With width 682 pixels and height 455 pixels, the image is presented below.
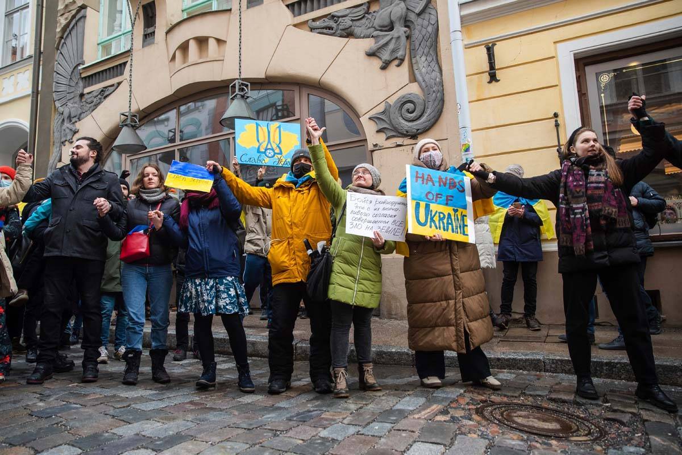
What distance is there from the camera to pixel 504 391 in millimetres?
3461

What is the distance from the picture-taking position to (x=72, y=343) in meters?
6.38

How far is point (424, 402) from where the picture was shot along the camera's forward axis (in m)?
3.18

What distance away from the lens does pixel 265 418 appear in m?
2.95

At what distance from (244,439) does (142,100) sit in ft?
30.1

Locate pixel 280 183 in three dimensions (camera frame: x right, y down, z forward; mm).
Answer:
(-495, -360, 3898)

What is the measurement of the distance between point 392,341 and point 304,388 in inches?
61.5

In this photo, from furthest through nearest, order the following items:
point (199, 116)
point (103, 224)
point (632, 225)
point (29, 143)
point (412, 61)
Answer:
point (29, 143) > point (199, 116) > point (412, 61) > point (103, 224) > point (632, 225)

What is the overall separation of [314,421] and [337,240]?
1.34 meters

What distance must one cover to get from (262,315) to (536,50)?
17.4 ft

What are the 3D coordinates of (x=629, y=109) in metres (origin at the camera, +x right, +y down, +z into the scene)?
(1.91, -0.78, 3.14)

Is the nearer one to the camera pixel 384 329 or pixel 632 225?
pixel 632 225

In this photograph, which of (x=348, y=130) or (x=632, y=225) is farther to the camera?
(x=348, y=130)

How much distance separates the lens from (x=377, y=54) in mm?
7289

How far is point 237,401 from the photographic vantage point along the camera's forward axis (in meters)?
3.43

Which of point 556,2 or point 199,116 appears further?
point 199,116

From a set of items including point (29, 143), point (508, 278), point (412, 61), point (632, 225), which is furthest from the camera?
point (29, 143)

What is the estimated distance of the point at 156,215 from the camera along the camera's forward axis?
12.8 feet

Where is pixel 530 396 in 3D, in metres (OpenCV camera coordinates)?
(1.32, 1.18, 3.33)

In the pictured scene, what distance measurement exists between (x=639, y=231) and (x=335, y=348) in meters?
3.42

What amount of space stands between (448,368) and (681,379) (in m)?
1.78

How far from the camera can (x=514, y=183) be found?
3.47 meters

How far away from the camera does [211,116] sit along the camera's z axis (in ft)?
31.1
